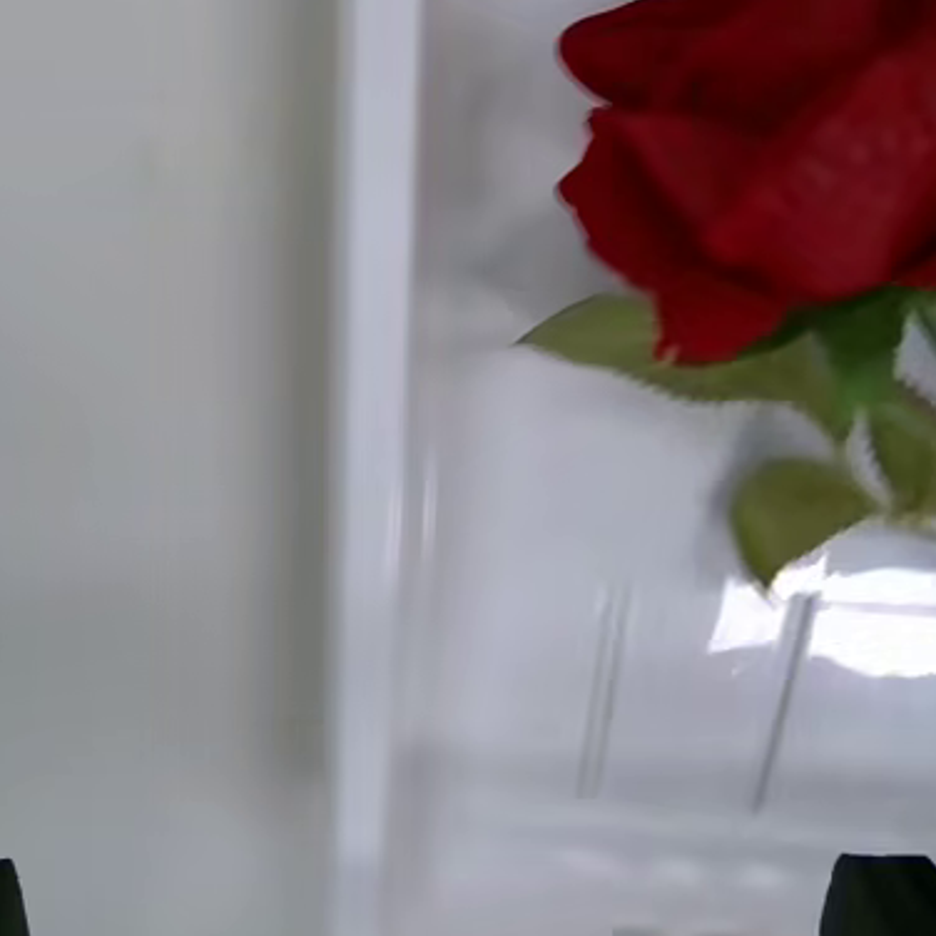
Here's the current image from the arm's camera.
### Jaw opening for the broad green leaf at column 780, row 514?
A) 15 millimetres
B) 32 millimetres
B

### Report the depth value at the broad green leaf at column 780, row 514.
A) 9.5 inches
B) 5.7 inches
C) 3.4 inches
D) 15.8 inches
A

